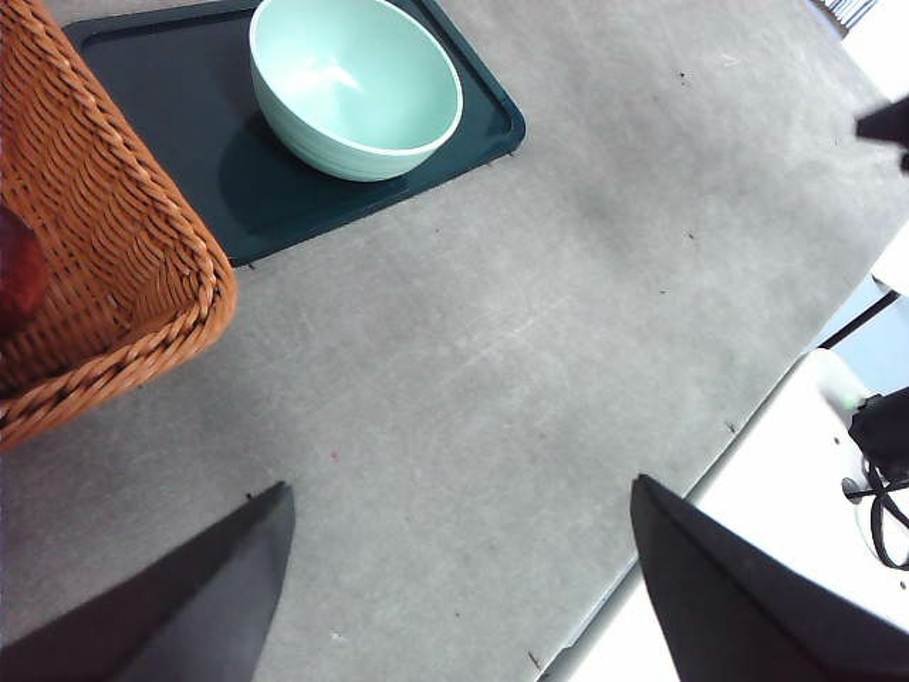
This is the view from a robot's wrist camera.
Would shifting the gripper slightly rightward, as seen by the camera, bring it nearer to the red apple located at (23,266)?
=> no
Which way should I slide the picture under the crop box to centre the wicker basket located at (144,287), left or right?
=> right
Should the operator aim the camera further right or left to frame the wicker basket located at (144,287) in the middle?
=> left
